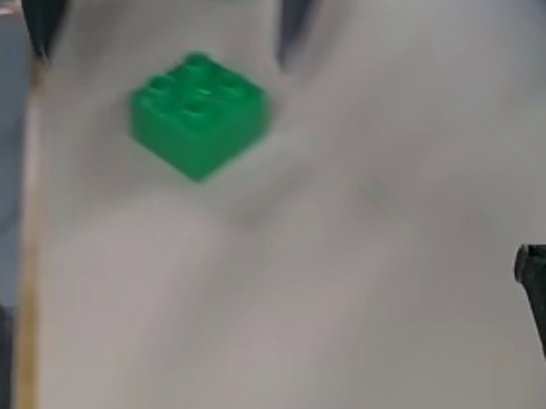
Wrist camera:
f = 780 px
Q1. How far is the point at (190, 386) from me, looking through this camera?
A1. about 199 millimetres

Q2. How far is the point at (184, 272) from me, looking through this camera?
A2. about 225 millimetres

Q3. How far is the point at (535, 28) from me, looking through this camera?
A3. about 306 millimetres

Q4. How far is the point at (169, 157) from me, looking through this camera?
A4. about 241 millimetres

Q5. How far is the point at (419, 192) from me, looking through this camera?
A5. about 247 millimetres

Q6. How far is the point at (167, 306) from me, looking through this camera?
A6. about 217 millimetres

